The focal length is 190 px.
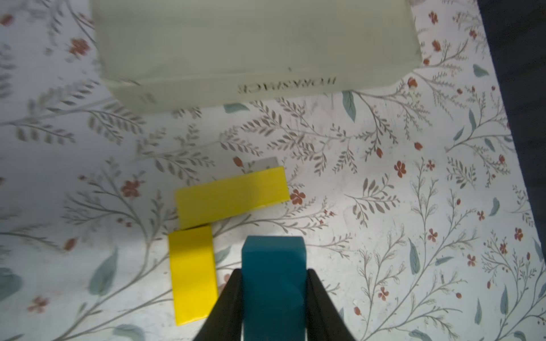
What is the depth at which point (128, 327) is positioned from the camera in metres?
0.138

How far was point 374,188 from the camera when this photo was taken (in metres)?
0.205

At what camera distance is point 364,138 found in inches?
8.23

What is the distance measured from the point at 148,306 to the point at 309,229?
0.460ft

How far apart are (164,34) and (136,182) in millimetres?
103

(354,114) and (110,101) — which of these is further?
(354,114)

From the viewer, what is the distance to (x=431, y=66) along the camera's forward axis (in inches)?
9.76

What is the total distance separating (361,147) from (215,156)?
15.1cm

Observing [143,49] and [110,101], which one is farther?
[110,101]

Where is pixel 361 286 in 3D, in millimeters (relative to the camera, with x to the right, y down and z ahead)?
(87, 107, 188)

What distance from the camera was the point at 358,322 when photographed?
183 millimetres

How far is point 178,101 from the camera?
15.1 centimetres

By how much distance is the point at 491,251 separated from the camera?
0.236 meters

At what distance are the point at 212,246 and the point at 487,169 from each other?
35.0 cm

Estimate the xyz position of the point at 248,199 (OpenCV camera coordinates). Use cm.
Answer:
(-2.0, 2.3, 15.6)

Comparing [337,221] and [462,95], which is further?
[462,95]

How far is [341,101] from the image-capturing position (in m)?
0.207
